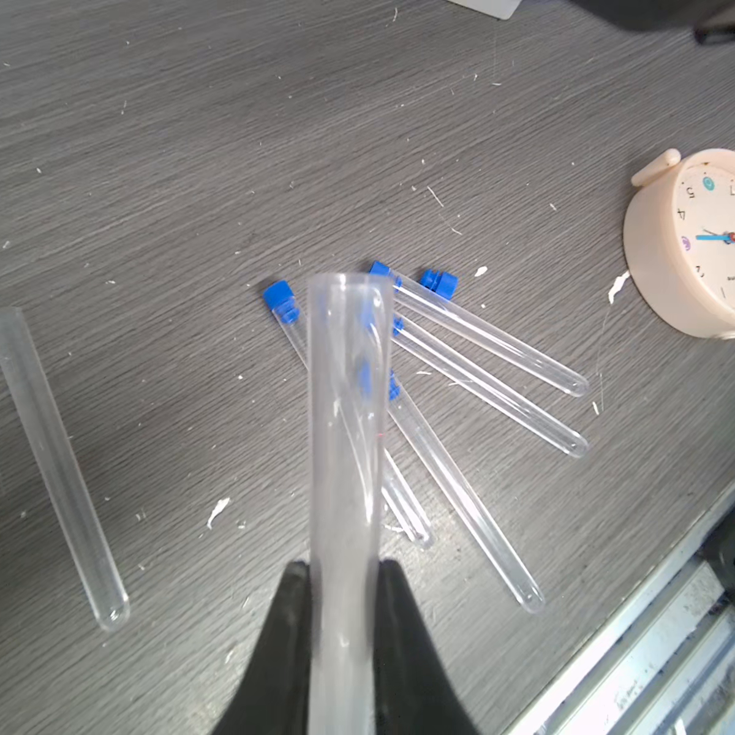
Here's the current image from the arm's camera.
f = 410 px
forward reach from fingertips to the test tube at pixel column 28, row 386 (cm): 11
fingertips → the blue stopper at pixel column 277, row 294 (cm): 15
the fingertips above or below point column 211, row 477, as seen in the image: below
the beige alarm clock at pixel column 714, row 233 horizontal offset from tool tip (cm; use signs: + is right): 27
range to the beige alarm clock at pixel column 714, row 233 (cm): 29
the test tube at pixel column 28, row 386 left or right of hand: left
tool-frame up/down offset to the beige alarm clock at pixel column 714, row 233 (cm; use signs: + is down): -3
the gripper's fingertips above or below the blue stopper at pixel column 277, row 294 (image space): below
